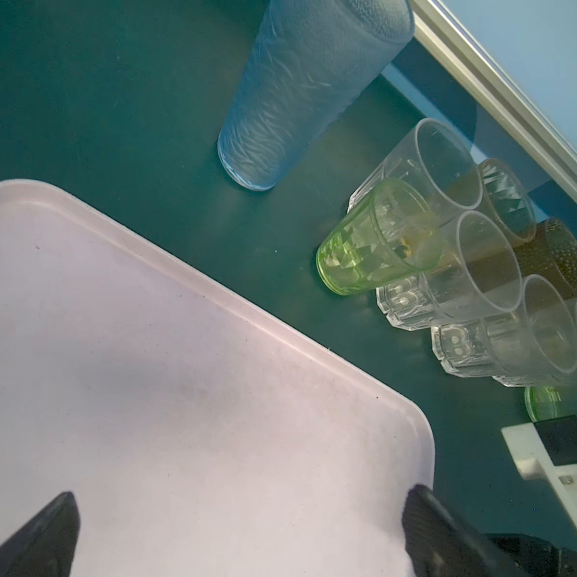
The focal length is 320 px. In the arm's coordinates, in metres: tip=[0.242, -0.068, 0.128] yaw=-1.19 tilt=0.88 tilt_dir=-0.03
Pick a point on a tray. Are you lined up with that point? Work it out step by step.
Tray: pixel (52, 361)
Spot straight below the gripper: (153, 468)
Offset right in the image ≈ -0.061 m
Offset up in the image ≈ 0.055 m
Image right, in the arm's axes = (cos(yaw), sin(yaw)) = (cos(-1.19), sin(-1.19)) = (0.372, -0.928)
Image up, in the arm's axes = (-sin(yaw), cos(yaw)) = (0.928, 0.372)
Move = offset right × image right + offset up × image up = -0.061 × (0.372, -0.928) + 0.055 × (0.928, 0.372) = (0.028, 0.077) m
Target = tip + move = (0.242, -0.068) + (0.028, 0.077) = (0.270, 0.009) m
Distance to move = √(0.028² + 0.077²) = 0.082 m
Lined up (within 0.02 m)? 0.082 ≥ 0.02, so no
